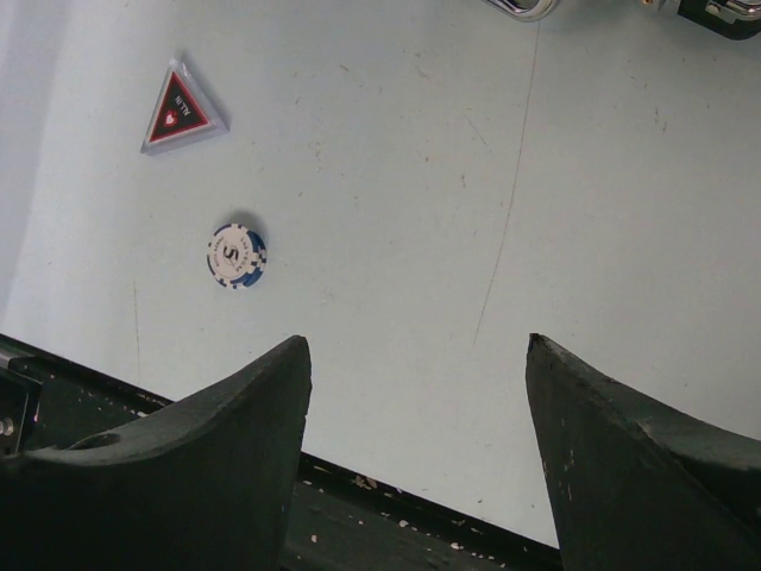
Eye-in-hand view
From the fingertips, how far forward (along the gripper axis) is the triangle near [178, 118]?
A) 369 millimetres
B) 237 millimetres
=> B)
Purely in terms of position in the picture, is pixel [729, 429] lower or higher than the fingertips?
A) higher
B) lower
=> B)
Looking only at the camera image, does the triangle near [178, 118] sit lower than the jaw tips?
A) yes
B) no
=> B)
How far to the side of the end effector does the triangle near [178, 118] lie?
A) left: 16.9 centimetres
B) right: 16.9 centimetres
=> A)
